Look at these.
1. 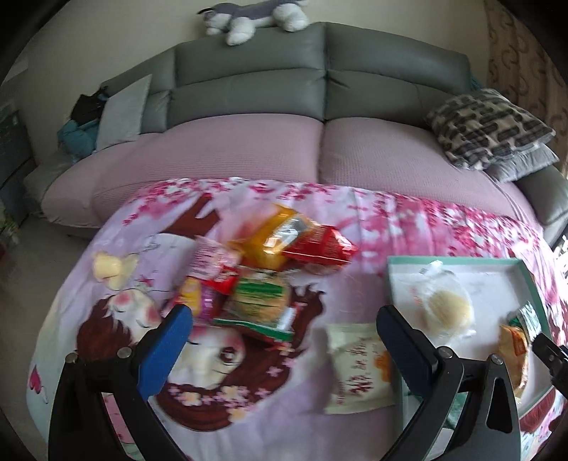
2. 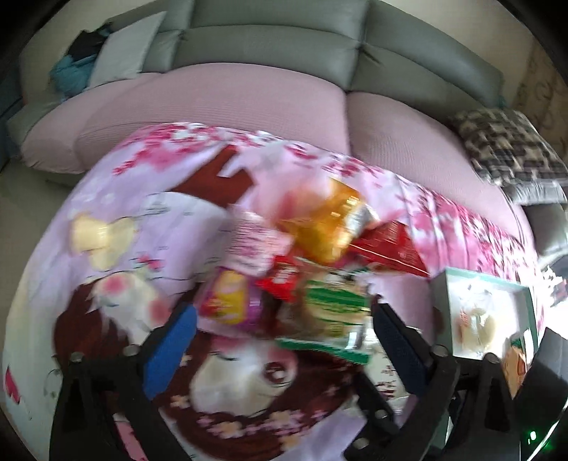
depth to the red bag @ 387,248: 17 centimetres
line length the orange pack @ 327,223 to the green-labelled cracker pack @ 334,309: 7 centimetres
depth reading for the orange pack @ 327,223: 18 centimetres
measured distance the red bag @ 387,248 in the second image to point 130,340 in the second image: 24 centimetres
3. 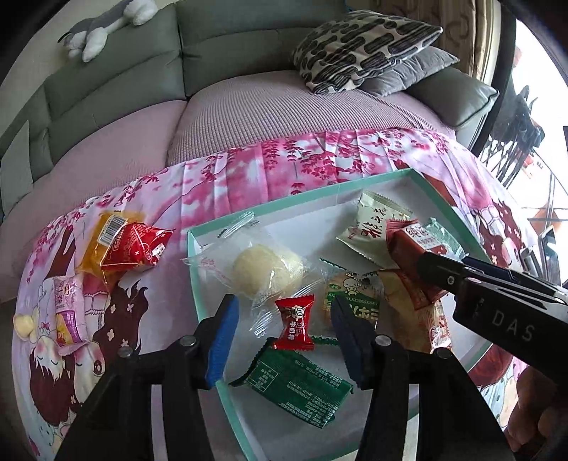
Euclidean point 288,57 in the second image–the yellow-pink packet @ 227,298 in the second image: 86 centimetres
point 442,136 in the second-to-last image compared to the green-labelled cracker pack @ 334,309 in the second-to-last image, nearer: the green-labelled cracker pack @ 334,309 in the second-to-last image
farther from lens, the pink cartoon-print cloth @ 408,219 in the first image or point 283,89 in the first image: point 283,89 in the first image
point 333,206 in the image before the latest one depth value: 19 centimetres
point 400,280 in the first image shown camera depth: 20 centimetres
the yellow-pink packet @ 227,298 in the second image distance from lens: 15 centimetres
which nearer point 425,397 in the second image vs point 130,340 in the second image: point 425,397 in the second image
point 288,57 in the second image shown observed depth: 59 centimetres
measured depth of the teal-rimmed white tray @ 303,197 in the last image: 23 centimetres
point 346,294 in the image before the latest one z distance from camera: 15 centimetres
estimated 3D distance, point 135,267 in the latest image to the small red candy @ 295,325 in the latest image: 16 centimetres
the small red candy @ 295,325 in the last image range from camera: 15 centimetres
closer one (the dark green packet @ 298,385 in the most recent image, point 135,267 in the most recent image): the dark green packet @ 298,385 in the most recent image
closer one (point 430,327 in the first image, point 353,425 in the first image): point 353,425 in the first image
